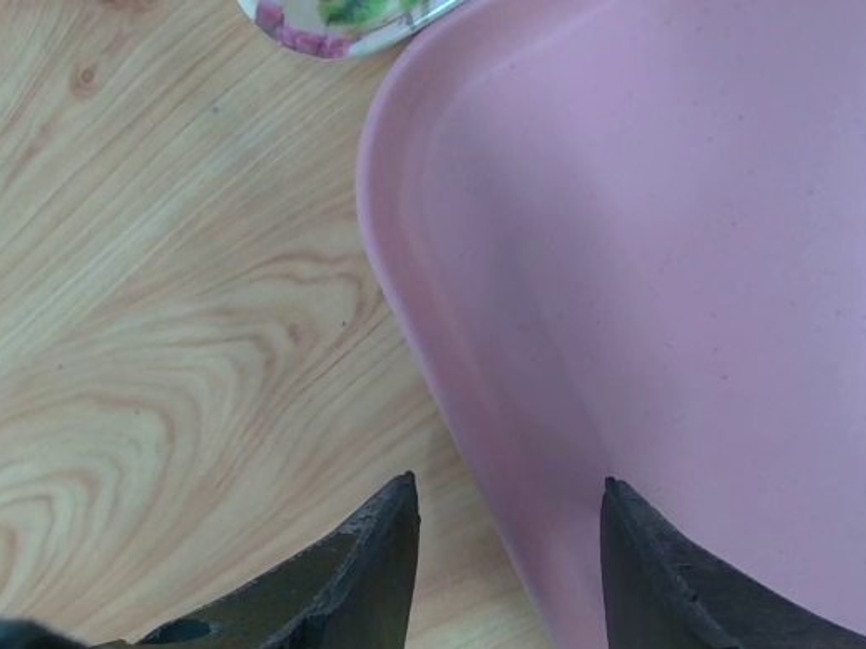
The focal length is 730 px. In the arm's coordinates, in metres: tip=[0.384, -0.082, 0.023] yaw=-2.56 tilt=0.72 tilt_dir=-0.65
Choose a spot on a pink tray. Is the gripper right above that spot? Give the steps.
Pink tray: at (791, 238)
Where the gripper would land: (515, 486)
Gap right in the image ≈ 0.051 m
Gap up in the image ≈ 0.052 m
Image right, in the arm's axes = (cos(yaw), sin(yaw)) = (cos(-2.56), sin(-2.56)) = (-0.836, -0.549)
Image up, in the arm's axes = (-sin(yaw), cos(yaw)) = (0.549, -0.836)
Move = gap right · image right + gap up · image up = 0.051 · (-0.836, -0.549) + 0.052 · (0.549, -0.836) = (-0.014, -0.071) m
Goal = tip + move = (0.384, -0.082) + (-0.014, -0.071) = (0.370, -0.153) m
Distance to move = √((-0.014)² + (-0.071)²) = 0.072 m
Lined up (within 0.02 m)? 0.072 ≥ 0.02, so no
